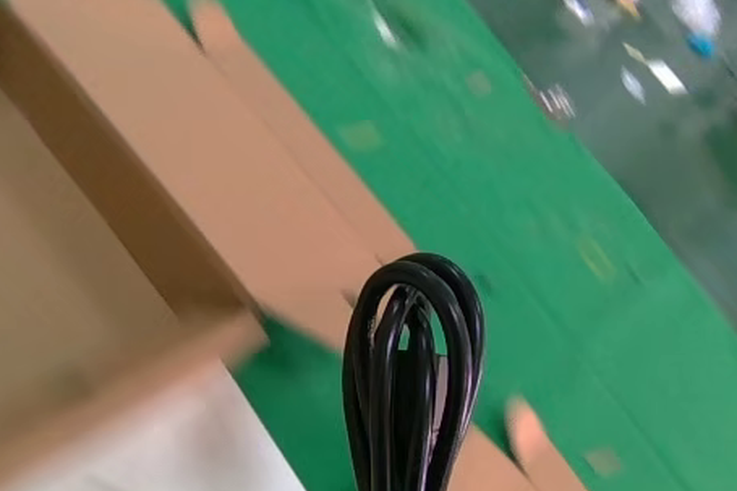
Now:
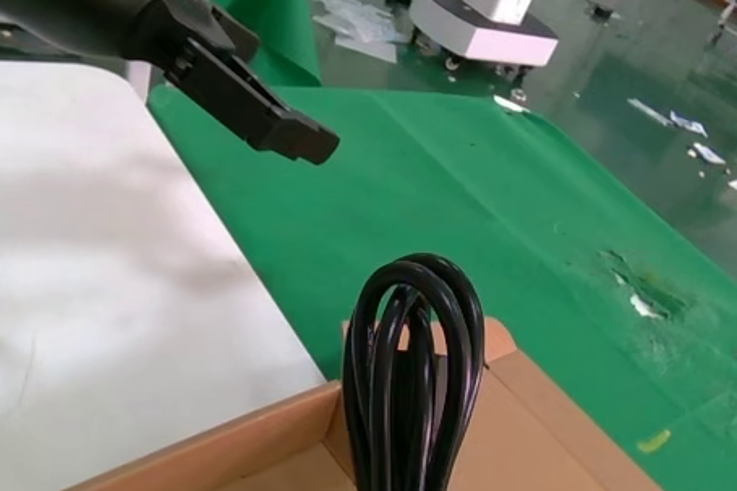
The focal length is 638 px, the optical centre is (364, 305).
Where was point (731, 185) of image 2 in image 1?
[565, 3]
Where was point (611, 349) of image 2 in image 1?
[338, 54]
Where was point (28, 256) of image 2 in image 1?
out of view
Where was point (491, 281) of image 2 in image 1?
out of view
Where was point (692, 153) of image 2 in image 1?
out of view
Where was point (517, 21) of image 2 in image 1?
out of view
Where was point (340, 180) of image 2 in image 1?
out of view
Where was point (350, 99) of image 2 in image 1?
out of view
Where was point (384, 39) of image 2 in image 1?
out of view
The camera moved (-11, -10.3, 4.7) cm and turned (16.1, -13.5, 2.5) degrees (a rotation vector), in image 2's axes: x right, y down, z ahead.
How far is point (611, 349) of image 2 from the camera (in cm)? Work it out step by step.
In image 1: (338, 54)
Lens distortion: small
With the camera's turn undone = (338, 54) rotated by (-16.1, 13.5, -2.5) degrees = (481, 241)
Parallax in x = 481 - 611 = -130 px
Pixels from centre = 481 - 364 = 117 px
Depth = (focal length * move right - pixels from centre * move ahead) / parallax = (638 * (-11) - 117 * 4.7) / (-130) = (-7018 - 549.9) / (-130) = -7567.9 / (-130) = 58.2 cm
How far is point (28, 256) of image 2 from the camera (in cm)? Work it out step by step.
In image 1: out of view, so can't triangulate
Depth: about 42.1 cm
